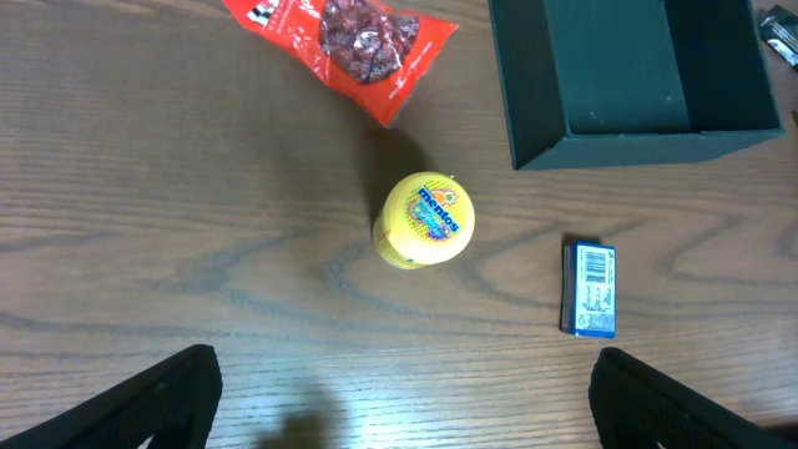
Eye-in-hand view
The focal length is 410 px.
1. to avoid bumping into the red snack packet, should the gripper go left or right?
right
2. To put the small blue box at x=589, y=257 at the red snack packet, which way in the frame must it move? Answer with up or down.
up
3. The small blue box at x=589, y=257 is the destination. Which way should the red snack packet be pushed: left or right?
right
